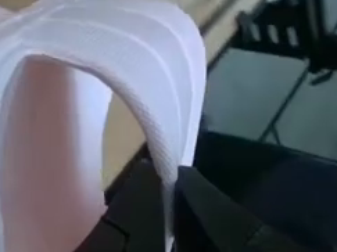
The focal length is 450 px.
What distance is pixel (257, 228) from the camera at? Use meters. 0.076 m
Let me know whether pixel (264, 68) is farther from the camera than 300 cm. no
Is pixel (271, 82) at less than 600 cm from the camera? yes
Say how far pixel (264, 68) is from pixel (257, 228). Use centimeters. 218.4 cm
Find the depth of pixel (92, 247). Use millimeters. 67 mm
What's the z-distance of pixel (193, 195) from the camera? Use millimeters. 88 mm
